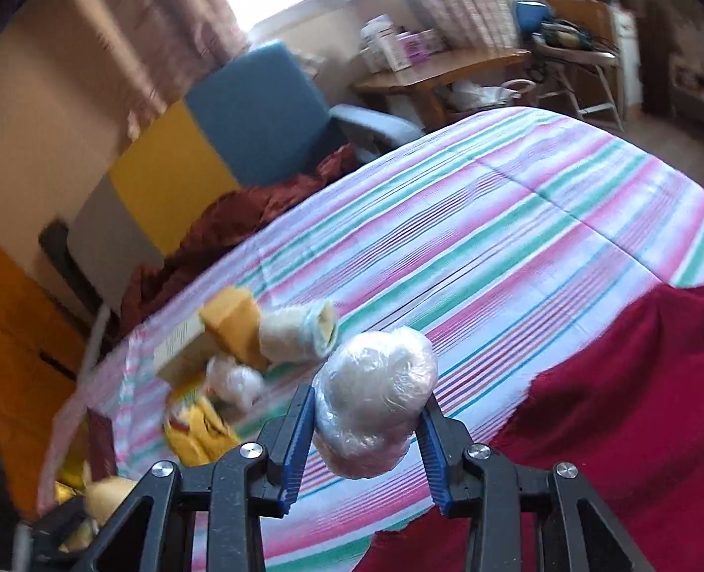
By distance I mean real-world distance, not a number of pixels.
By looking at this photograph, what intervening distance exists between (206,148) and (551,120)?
3.069 ft

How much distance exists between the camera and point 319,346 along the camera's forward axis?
24.7 cm

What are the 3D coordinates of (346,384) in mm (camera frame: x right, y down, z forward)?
(-2, 33, 99)

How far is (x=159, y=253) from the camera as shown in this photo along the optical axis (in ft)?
3.08

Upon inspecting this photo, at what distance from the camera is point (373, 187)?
42.9cm

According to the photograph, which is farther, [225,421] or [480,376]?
[225,421]

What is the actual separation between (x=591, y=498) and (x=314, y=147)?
1.03m

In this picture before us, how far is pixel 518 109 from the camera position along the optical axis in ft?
1.44

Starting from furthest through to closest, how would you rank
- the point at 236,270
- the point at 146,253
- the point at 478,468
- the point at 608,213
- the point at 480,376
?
1. the point at 146,253
2. the point at 236,270
3. the point at 608,213
4. the point at 480,376
5. the point at 478,468

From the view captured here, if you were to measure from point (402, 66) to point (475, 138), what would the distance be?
77.7 cm

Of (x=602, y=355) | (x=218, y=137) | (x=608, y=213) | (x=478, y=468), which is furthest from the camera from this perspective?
(x=218, y=137)

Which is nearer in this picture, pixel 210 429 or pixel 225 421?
pixel 210 429

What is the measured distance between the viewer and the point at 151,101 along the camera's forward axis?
31.88 inches

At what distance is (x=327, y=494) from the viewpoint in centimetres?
18.1

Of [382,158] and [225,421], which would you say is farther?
[382,158]

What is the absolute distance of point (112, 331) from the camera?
0.96 m

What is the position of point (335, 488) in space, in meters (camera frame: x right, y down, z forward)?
(-0.013, 0.144, 0.182)

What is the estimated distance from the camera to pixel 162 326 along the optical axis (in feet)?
1.53

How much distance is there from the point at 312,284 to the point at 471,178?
0.784 feet

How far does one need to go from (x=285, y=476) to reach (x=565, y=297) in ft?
0.77

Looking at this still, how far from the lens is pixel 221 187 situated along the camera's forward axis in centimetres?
89.8

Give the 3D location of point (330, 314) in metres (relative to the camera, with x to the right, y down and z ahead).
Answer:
(-0.019, 0.025, 0.269)
